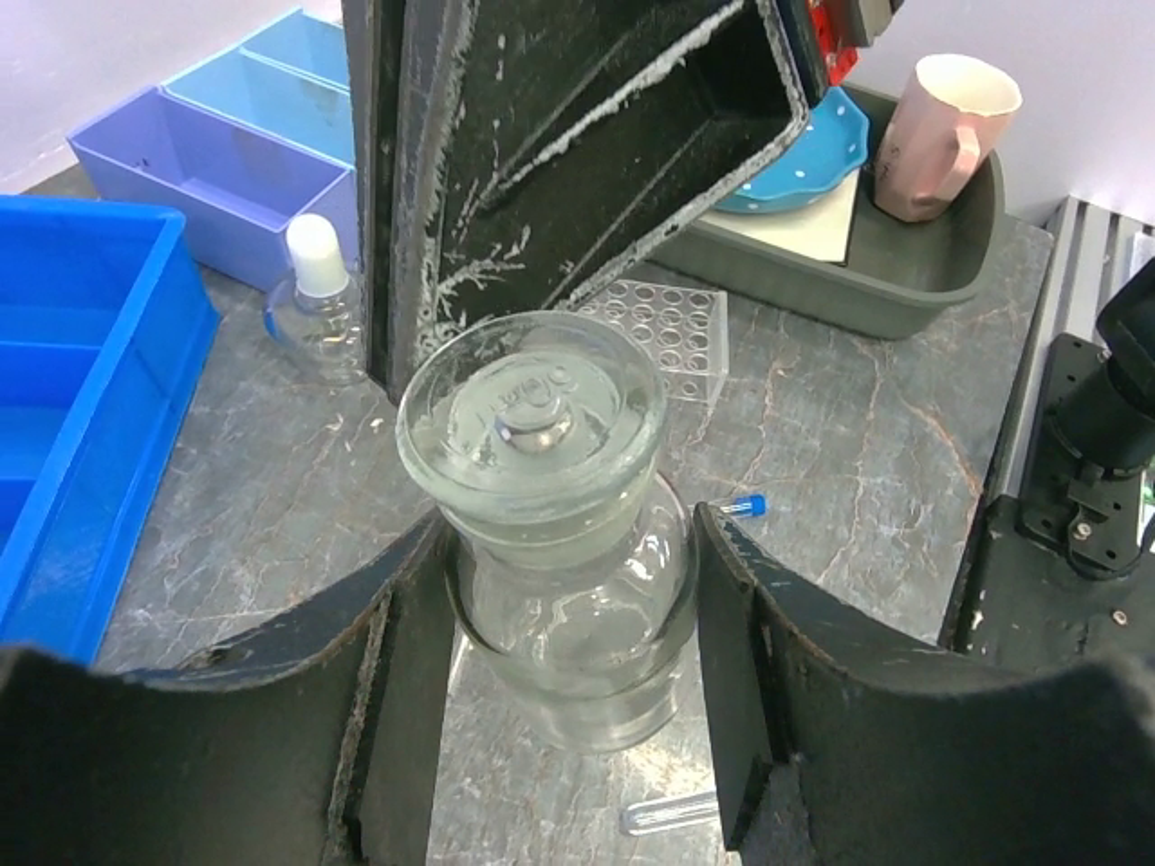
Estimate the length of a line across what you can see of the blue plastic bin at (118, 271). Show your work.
True size: about 23.3 cm
Edges: (109, 204), (109, 616)
Size in pixels = 616 - 204 = 412 px
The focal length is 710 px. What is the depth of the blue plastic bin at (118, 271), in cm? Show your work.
Distance = focal length * true size / size in pixels = 710 * 23.3 / 412 = 40.2 cm
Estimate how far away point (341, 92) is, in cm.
52.1
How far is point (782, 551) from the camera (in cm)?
42.1
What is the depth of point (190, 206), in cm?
44.7
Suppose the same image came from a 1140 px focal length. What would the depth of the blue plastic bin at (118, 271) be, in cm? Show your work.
Distance = focal length * true size / size in pixels = 1140 * 23.3 / 412 = 64.5 cm
